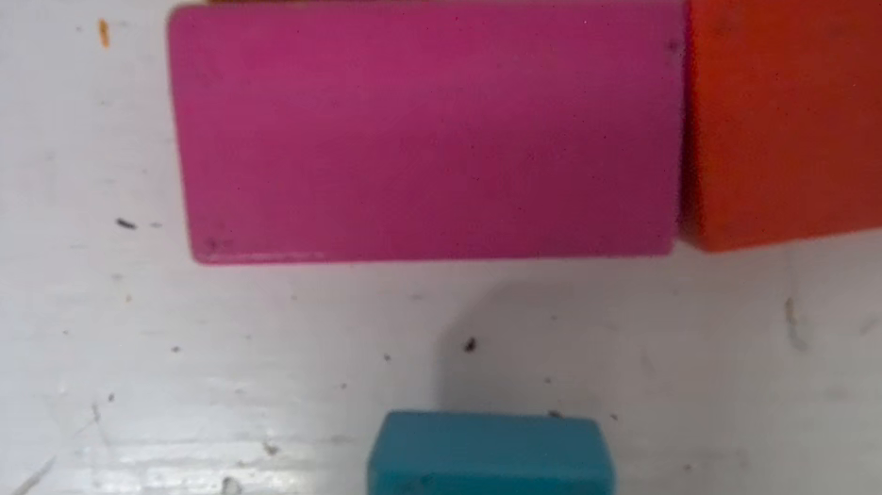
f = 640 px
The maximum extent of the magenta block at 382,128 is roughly 2 in.
